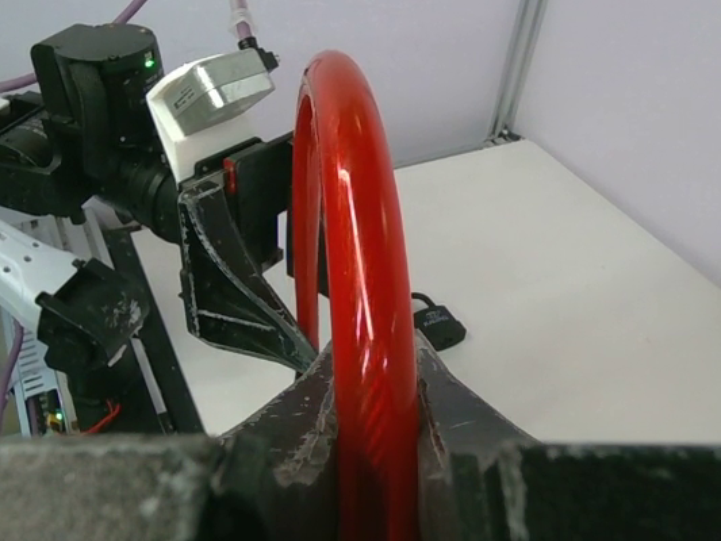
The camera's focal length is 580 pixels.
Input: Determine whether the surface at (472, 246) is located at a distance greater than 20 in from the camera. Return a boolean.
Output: true
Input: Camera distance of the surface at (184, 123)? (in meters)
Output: approx. 0.293 m
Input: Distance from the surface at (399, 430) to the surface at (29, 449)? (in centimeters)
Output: approx. 5.4 cm
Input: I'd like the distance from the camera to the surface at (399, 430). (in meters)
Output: approx. 0.082 m
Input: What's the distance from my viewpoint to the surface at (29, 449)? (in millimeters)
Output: approx. 36 mm
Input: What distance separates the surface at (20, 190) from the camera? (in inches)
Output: approx. 15.2 in
